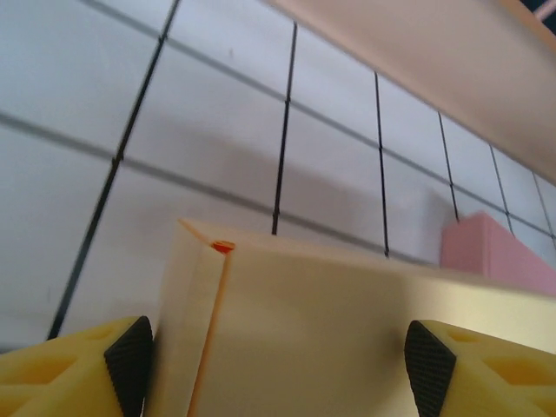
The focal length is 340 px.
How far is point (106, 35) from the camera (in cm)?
21.0
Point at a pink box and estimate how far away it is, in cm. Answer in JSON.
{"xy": [478, 247], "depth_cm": 26.9}
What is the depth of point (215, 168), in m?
0.215
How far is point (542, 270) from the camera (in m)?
0.295
